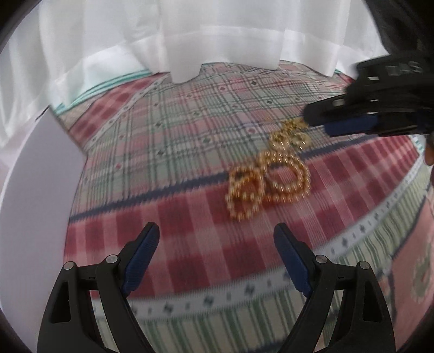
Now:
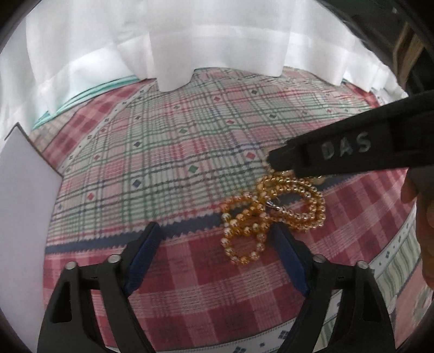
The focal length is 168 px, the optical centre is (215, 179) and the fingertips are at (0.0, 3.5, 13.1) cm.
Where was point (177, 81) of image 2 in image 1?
[189, 74]
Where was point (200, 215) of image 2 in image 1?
[214, 173]
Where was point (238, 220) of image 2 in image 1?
[240, 184]
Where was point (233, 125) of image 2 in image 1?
[237, 109]
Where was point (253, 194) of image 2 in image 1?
[253, 162]
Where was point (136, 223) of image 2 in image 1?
[161, 181]
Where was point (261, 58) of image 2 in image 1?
[259, 54]
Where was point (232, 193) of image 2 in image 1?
[238, 157]
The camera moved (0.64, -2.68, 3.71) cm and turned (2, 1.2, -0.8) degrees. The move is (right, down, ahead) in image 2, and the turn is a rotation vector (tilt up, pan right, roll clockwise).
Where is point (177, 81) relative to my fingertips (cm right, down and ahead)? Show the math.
Match in image 1: (189, 74)
Lens distortion: noticeable, but triangulation still works here
Without the rotation = (189, 74) rotated by (-2, -1.2, 0.8) degrees = (187, 81)
Shift in x = 187 - 177 = 10 px
Pixels from centre = 187 - 215 = -28 px
Depth = (focal length * move right - pixels from centre * move ahead) / shift = (168 * 0.64 - (-28) * 3.71) / 10 = (107.52 - (-103.88)) / 10 = 211.4 / 10 = 21.1 cm
Right of the camera: about -5.6 cm
Down from the camera: about -14.4 cm
From the fingertips = (right, down, depth) - fingertips = (-5.6, -14.4, 21.1) - (0.0, 3.5, 13.1) = (-5.6, -17.9, 8.0) cm
Would closing now pinch that exact spot? no
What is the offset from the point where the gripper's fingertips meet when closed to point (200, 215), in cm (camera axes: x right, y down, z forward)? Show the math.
Match in image 1: (214, 173)
Lens distortion: small
Without the rotation = (214, 173) rotated by (-2, -1.2, 0.8) degrees = (211, 179)
Shift in y = 179 - 215 = -36 px
Pixels from centre = 179 - 179 = 0 px
Depth = (focal length * move down - pixels from centre * move ahead) / shift = (168 * (-2.68) - 0 * 3.71) / (-36) = (-450.24 - 0) / (-36) = -450.24 / (-36) = 12.5 cm
Right of the camera = (x - centre x) * depth / focal length = (200 - 215) * 12.5 / 168 = -1.1 cm
Down from the camera = (y - centre y) * depth / focal length = (215 - 179) * 12.5 / 168 = 2.7 cm
From the fingertips = (right, down, depth) - fingertips = (-1.1, 2.7, 12.5) - (0.0, 3.5, 13.1) = (-1.1, -0.8, -0.6) cm
Would closing now pinch that exact spot? yes
